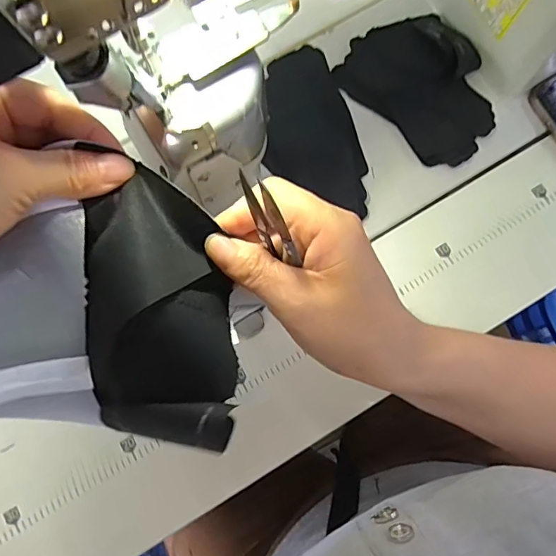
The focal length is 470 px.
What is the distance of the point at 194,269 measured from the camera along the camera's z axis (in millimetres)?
237

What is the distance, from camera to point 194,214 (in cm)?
24.0

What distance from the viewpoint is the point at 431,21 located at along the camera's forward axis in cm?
41.0

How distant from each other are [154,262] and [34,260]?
0.053 m

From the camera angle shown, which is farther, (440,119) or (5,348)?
(440,119)

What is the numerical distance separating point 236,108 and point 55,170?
0.280ft

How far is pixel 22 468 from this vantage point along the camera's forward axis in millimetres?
377

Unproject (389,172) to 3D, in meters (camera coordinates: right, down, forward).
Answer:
(0.096, -0.089, 0.404)

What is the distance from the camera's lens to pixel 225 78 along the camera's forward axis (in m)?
0.230

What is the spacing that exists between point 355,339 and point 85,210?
14.0 cm

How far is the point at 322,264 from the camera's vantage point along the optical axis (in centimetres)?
22.6

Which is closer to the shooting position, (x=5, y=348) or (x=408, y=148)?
(x=5, y=348)

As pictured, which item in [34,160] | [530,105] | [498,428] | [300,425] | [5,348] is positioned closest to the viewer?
[34,160]

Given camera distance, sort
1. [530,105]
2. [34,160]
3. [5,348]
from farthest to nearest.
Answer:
[530,105] → [5,348] → [34,160]

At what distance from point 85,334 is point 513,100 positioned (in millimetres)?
385

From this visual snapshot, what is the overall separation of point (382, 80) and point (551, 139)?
156mm

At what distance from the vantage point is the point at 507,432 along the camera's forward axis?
28.0 cm

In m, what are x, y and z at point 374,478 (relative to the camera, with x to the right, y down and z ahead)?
(0.088, 0.184, 0.422)

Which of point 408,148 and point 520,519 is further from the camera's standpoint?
point 408,148

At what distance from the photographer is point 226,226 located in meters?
0.239

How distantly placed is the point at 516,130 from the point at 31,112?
37.3cm

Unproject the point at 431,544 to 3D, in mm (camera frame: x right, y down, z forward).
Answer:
(69, 119, 204)

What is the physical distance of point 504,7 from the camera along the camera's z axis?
354mm
